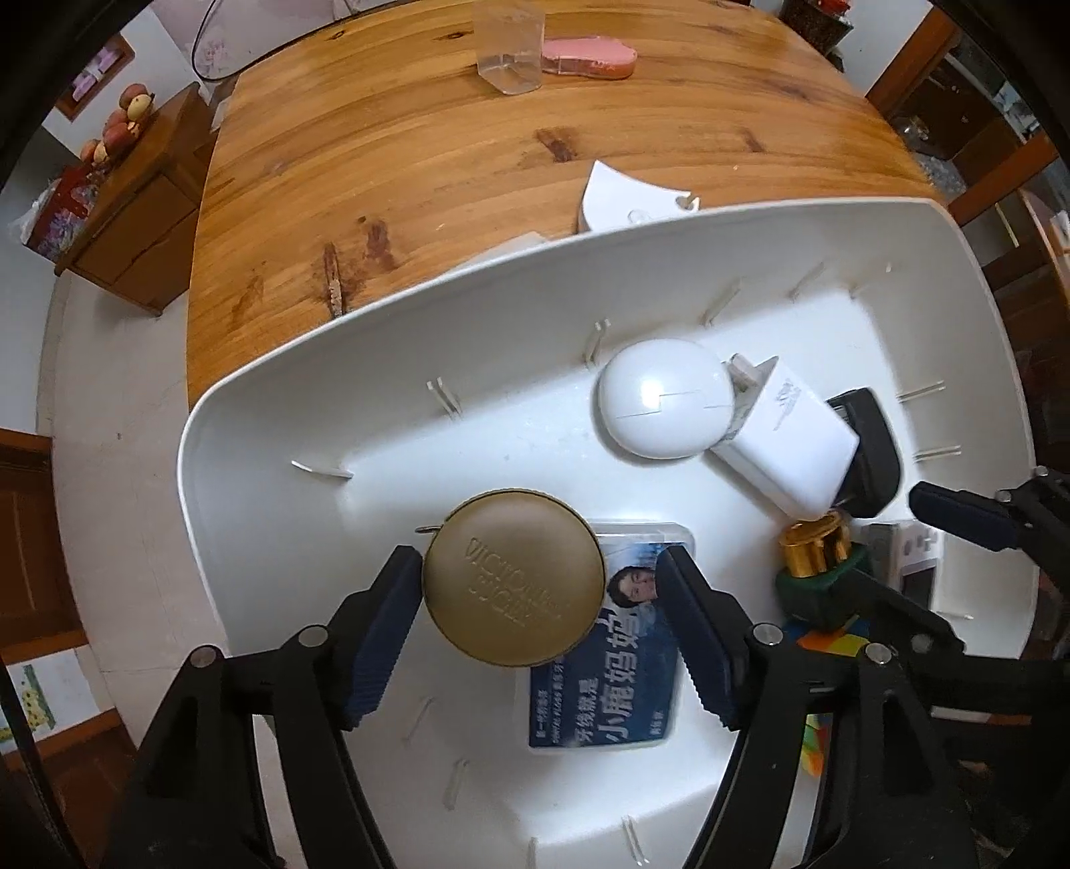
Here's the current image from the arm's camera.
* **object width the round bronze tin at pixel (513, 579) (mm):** 50
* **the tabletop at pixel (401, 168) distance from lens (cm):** 18
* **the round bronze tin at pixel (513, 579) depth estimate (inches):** 4
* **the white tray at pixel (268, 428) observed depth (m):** 0.10
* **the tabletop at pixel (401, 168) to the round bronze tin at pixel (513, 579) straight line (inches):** 8
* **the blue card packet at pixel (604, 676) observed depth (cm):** 12
